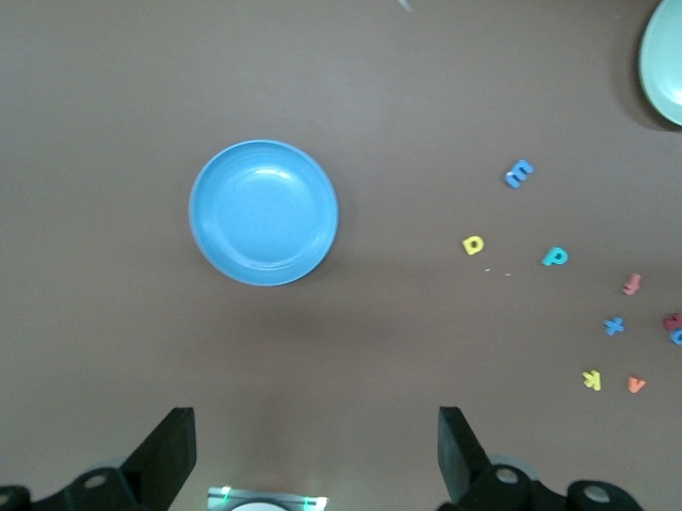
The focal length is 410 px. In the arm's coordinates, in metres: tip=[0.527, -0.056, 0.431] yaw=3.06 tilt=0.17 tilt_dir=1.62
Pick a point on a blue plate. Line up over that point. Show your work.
Blue plate: pixel (263, 212)
Where the gripper would land: (329, 228)
Gap right in the image ≈ -0.090 m
Gap up in the image ≈ 0.024 m
Image right, in the arm's axes = (cos(yaw), sin(yaw)) = (cos(3.06), sin(3.06)) = (-0.997, 0.082)
Image up, in the arm's axes = (-sin(yaw), cos(yaw)) = (-0.082, -0.997)
Move = gap right · image right + gap up · image up = -0.090 · (-0.997, 0.082) + 0.024 · (-0.082, -0.997) = (0.088, -0.031) m
New position = tip + move = (0.527, -0.056) + (0.088, -0.031) = (0.615, -0.087) m
Distance to move = √(0.088² + (-0.031)²) = 0.093 m
Already lined up (within 0.02 m)? 0.093 ≥ 0.02, so no
